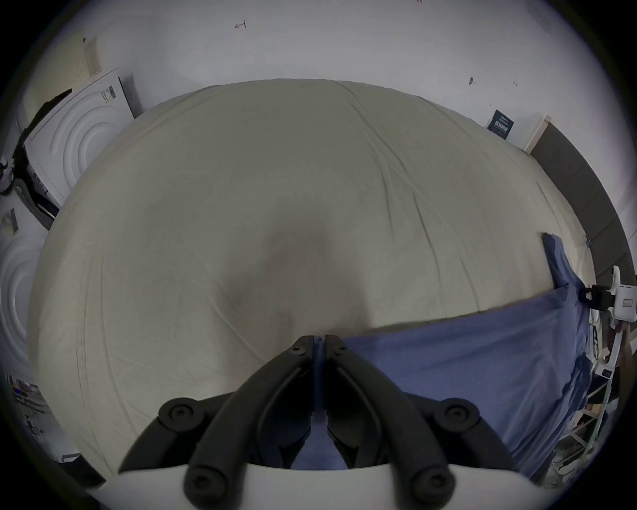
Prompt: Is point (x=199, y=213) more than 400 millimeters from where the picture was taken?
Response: no

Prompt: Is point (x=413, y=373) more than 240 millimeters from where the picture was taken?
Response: no

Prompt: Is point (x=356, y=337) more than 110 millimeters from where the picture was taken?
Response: yes

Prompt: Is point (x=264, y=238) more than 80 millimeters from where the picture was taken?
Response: yes

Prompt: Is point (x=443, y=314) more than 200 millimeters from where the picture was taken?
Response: no

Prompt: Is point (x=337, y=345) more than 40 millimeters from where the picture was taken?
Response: yes

